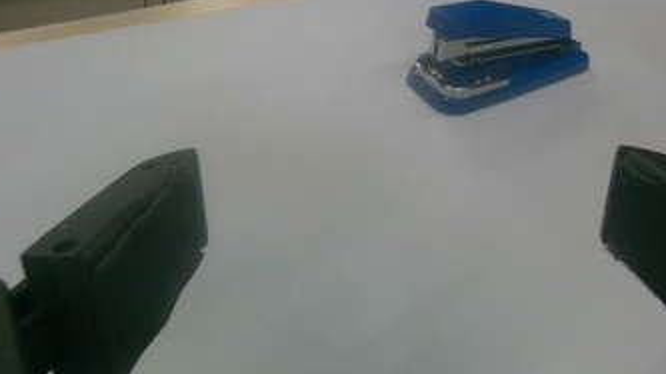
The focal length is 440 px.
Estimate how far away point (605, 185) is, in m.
0.231
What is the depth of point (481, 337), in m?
0.167
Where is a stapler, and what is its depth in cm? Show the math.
Position in the image: (505, 51)
Edge pixels: (409, 73), (568, 20)
Size in the image = √((568 − 409)² + (73 − 20)²) = 168 px
Physical size ≈ 11.9 cm
Distance from the camera = focal length × physical size / size in the image = 440 × 11.9 / 168 = 31.2 cm
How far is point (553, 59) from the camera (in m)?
0.311
